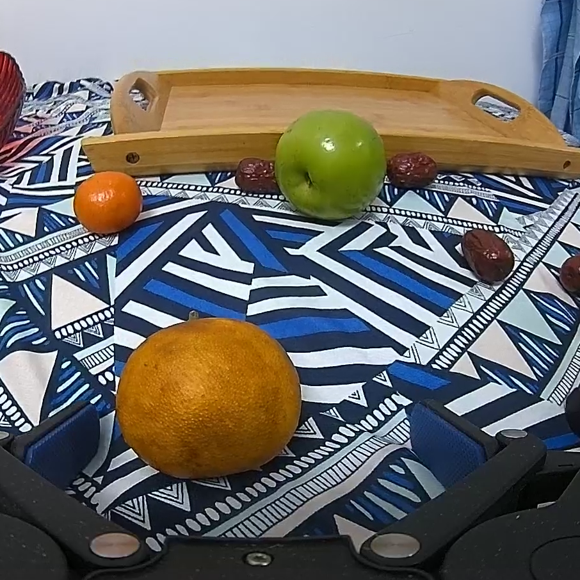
Using top-left origin pixel coordinates, which of the green fruit at (329, 158) or the large orange at (208, 401) has the maximum vertical coordinate?
Answer:
the large orange
If a depth image from this camera shows near things brighter, would the green fruit at (329, 158) appear darker than the large orange at (208, 401)?
Answer:
yes
Would an on-camera flash light the green fruit at (329, 158) less strongly than the large orange at (208, 401)?
Answer:
yes
To put the wooden tray at (187, 134) at the image centre by turning the camera, should the camera turn left or right?
Answer:
left
Which side of centre, left or right, is the only one the part of the wooden tray at (187, 134) is present in?
Answer:
left
